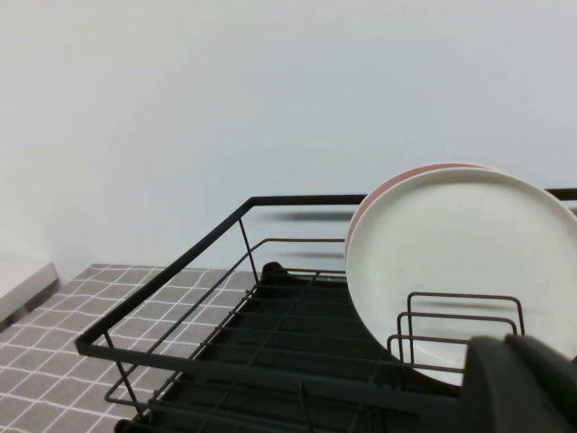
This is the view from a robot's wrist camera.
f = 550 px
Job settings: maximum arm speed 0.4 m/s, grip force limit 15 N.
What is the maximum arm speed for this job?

The maximum arm speed is 0.4 m/s.

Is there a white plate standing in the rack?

Yes, a white plate is standing in the rack.

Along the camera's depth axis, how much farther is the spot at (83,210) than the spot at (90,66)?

Approximately 140 mm.

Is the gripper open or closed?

It can't be told for sure, because only a blurry dark part of the gripper shows at the lower right edge.

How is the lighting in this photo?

The lighting is soft and even, and the scene is easy to see.

